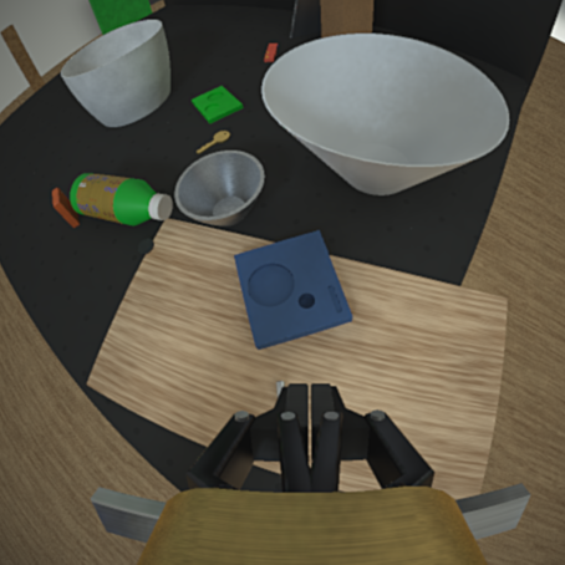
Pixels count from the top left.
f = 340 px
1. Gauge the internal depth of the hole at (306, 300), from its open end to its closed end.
1.2 centimeters
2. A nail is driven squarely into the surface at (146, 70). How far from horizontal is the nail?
7 deg
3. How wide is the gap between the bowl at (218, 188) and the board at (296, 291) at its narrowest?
3.5 centimeters
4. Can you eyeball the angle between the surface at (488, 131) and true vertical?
31 deg
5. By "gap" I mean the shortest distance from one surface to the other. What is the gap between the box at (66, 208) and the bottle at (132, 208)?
1.3 centimeters
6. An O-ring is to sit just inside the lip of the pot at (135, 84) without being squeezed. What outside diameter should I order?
19.5 centimeters
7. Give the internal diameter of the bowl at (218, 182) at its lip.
9.2 centimeters
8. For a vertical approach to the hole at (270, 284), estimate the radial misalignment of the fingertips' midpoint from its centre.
13.4 centimeters
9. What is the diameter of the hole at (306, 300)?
1.6 centimeters
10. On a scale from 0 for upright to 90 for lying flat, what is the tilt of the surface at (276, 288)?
90 deg
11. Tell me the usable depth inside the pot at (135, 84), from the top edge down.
13.1 centimeters
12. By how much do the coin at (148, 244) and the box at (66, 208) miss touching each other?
13.0 centimeters
